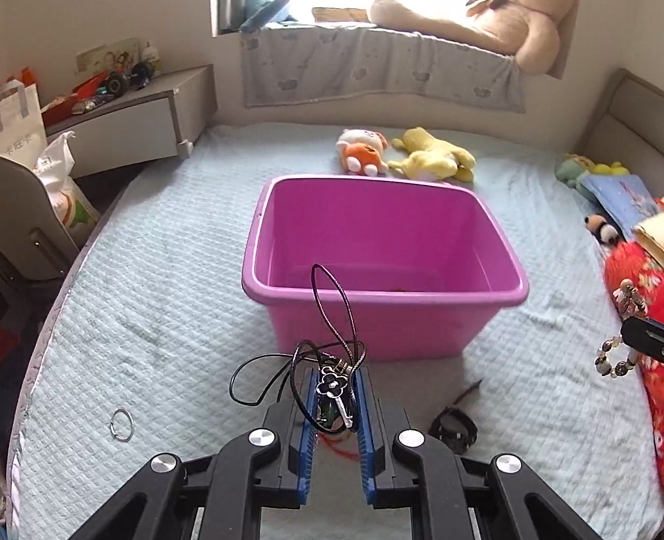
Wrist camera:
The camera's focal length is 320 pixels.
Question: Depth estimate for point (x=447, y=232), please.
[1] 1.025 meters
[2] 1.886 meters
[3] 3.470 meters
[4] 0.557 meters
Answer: [4]

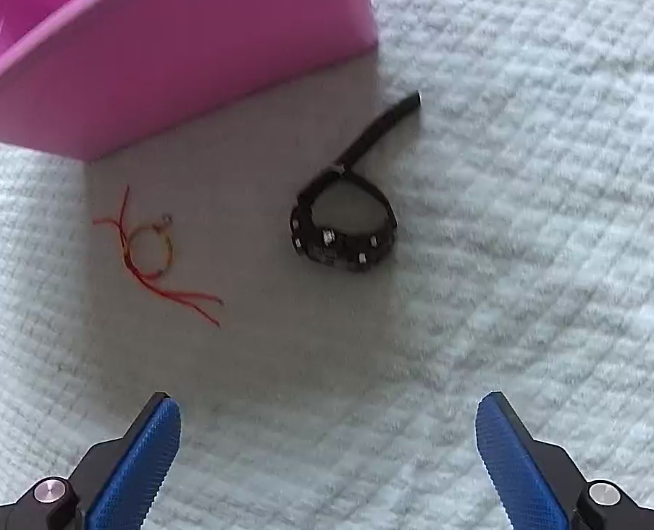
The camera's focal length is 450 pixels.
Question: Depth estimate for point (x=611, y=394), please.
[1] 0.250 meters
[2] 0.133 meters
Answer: [1]

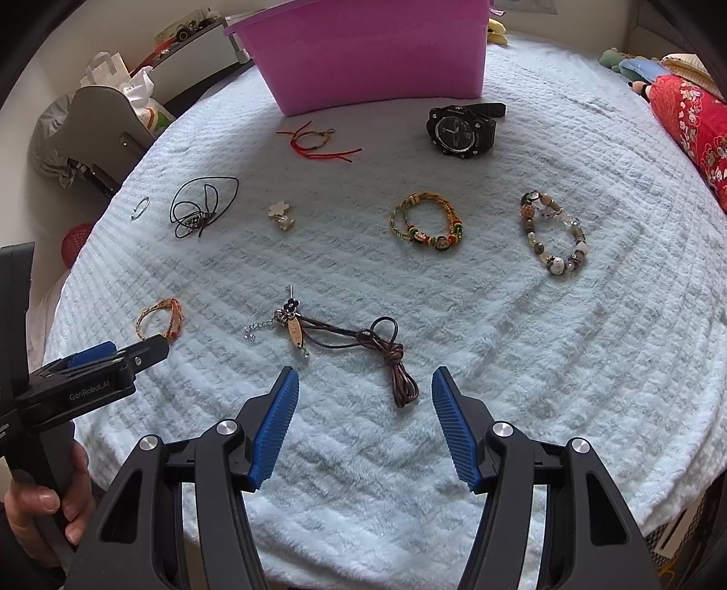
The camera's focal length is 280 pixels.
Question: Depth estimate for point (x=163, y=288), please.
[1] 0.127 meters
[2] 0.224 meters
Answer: [2]

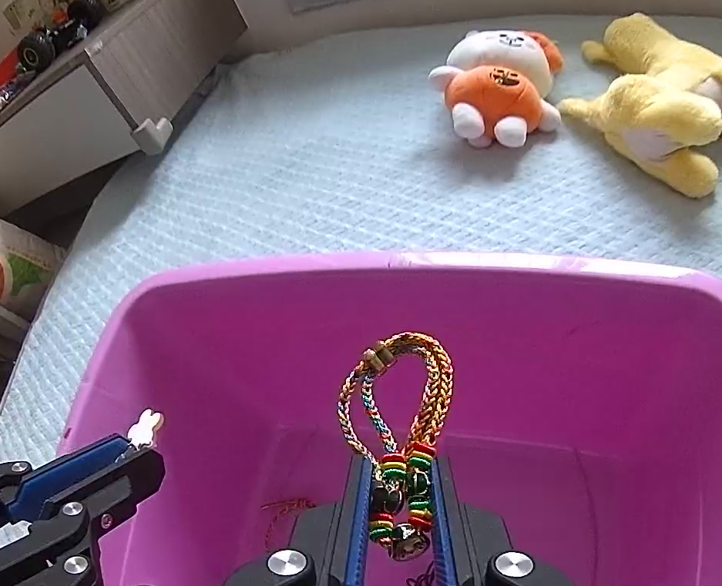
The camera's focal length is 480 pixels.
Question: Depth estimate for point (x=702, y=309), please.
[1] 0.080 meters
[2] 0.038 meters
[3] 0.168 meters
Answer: [3]

